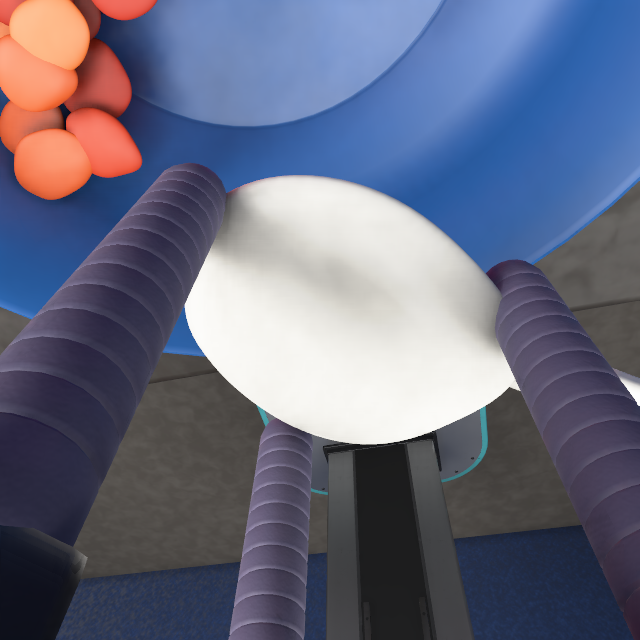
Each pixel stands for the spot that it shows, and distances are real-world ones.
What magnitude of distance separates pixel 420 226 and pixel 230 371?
6.3 cm

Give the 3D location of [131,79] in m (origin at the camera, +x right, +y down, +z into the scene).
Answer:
(-0.115, -0.146, 0.302)

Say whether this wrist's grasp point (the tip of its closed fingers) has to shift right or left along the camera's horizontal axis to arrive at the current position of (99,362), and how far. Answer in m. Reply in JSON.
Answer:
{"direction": "left", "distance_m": 0.028}

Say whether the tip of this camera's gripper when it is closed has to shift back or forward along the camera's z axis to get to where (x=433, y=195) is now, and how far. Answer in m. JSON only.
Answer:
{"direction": "forward", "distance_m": 0.137}

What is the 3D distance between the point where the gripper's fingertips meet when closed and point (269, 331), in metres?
0.025

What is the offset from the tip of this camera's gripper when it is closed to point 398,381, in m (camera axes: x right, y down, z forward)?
(0.016, 0.018, -0.018)

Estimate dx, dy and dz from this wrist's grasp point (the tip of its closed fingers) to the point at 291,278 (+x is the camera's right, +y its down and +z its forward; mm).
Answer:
(-10, -6, -28)

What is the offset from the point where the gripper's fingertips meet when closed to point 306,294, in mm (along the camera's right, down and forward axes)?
(-6, -3, -27)

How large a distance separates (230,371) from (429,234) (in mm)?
64

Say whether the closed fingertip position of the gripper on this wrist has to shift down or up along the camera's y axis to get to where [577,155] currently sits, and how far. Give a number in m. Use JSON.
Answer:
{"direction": "up", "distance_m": 0.071}

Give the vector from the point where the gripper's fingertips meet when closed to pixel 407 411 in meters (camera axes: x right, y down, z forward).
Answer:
(0.020, 0.027, -0.011)

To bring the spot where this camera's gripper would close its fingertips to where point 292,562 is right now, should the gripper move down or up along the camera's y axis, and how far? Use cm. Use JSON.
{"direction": "down", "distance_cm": 6.2}

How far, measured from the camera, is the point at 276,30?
0.286m

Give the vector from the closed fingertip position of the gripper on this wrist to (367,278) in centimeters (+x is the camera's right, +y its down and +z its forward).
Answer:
(0.7, -0.6, -3.1)

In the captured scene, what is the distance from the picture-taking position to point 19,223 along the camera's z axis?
0.269 m

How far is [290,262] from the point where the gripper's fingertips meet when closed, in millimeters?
33

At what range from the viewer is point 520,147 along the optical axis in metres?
0.251

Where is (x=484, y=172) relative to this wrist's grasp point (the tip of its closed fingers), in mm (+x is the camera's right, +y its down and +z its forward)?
(83, -74, 121)

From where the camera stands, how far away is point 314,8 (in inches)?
10.99

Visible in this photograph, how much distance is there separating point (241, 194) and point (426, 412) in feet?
0.236
